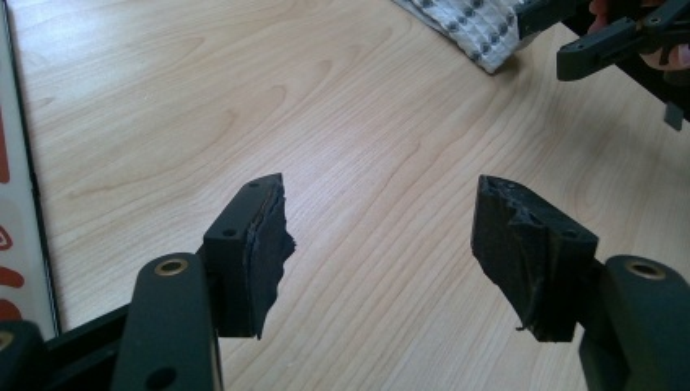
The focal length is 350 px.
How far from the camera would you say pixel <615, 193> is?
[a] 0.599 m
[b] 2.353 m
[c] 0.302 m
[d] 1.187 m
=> [c]
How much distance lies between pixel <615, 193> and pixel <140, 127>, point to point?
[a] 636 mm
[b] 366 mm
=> [b]
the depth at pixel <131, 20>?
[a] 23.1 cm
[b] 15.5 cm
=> [a]
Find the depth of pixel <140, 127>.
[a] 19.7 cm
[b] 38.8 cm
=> [a]
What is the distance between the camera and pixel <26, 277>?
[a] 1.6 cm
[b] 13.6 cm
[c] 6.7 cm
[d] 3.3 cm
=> [b]
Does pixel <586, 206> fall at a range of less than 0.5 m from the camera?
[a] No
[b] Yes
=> [b]
